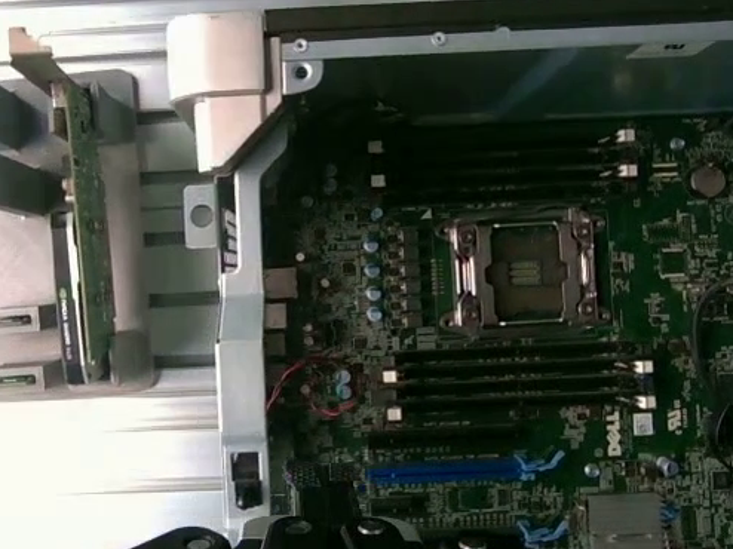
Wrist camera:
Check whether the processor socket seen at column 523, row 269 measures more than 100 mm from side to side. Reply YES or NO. NO
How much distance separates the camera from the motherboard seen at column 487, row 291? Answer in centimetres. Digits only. 34.7
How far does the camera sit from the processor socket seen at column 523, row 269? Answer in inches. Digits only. 13.9
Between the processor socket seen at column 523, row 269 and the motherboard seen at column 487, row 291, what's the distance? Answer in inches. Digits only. 1.1
